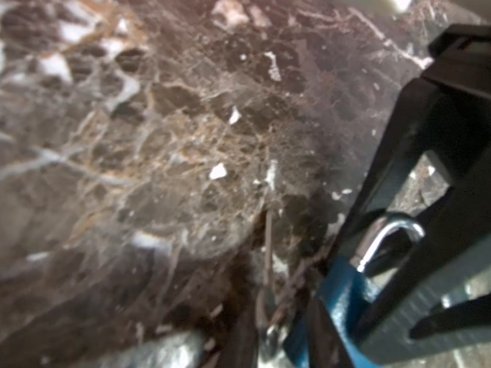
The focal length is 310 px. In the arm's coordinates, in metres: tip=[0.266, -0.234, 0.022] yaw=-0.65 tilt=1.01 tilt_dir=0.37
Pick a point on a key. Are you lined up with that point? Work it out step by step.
Key: pixel (267, 293)
Spot straight below the gripper: (255, 314)
Offset right in the image ≈ 0.004 m
Offset up in the image ≈ 0.006 m
Image right, in the arm's axes = (cos(yaw), sin(yaw)) = (cos(-0.65), sin(-0.65)) = (0.796, -0.605)
Image up, in the arm's axes = (-sin(yaw), cos(yaw)) = (0.605, 0.796)
Move = offset right × image right + offset up × image up = 0.004 × (0.796, -0.605) + 0.006 × (0.605, 0.796) = (0.007, 0.002) m
New position = tip + move = (0.266, -0.234) + (0.007, 0.002) = (0.273, -0.232) m
Length of the move = √(0.007² + 0.002²) = 0.007 m
Lined up (within 0.02 m)? 0.007 < 0.02, so yes
